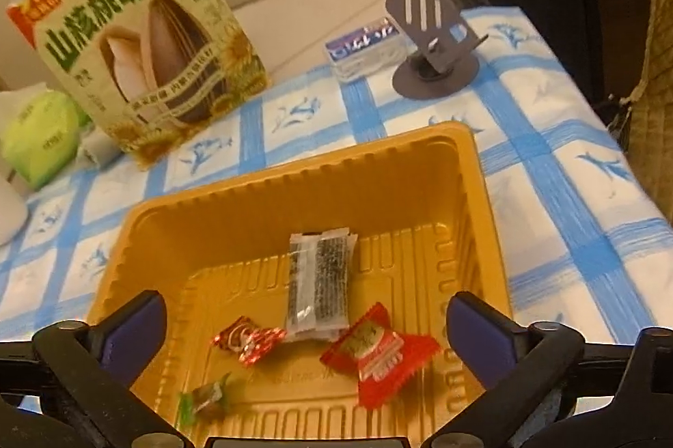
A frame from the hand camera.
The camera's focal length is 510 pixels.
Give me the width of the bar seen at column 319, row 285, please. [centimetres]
I'd estimate 4.0 cm.
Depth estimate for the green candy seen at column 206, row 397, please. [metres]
Somewhere near 0.307 m.
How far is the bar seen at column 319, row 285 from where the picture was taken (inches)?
13.1 in.
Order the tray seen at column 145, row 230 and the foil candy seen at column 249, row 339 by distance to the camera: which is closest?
The foil candy is closer to the camera.
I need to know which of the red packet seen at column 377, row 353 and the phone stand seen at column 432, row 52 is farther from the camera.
The farther one is the phone stand.
